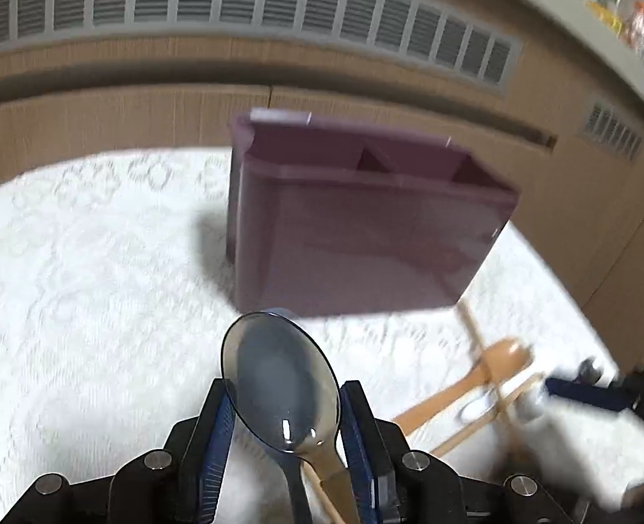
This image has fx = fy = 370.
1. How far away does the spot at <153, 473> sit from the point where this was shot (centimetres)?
~6.3 cm
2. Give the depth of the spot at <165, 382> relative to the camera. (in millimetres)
~181 mm
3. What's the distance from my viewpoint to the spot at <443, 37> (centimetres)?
~33.5 cm
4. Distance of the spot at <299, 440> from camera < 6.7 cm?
no
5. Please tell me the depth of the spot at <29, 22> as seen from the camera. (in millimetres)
~196 mm
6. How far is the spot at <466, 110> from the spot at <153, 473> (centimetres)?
~47.5 cm
